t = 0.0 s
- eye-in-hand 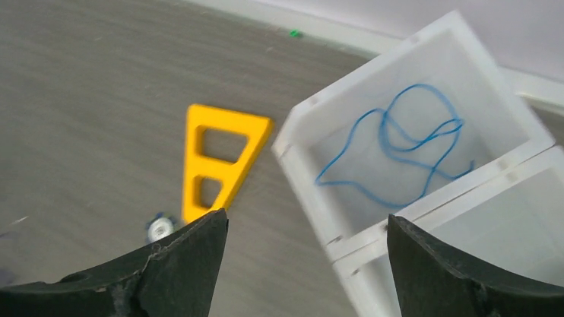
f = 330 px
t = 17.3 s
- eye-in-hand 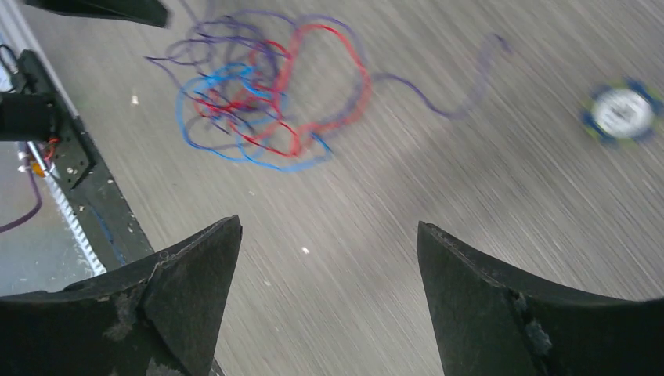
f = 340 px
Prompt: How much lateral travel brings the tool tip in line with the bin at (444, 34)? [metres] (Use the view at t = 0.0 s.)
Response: 0.100 right

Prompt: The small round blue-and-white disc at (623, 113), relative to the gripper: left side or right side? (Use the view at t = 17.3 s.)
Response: right

